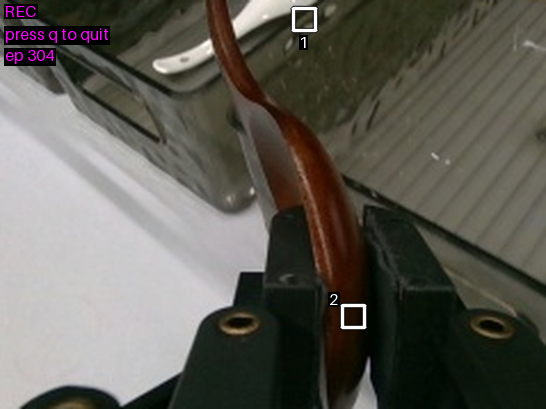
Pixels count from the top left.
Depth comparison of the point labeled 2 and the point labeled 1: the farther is the point labeled 1.
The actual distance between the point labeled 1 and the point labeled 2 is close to 6.2 inches.
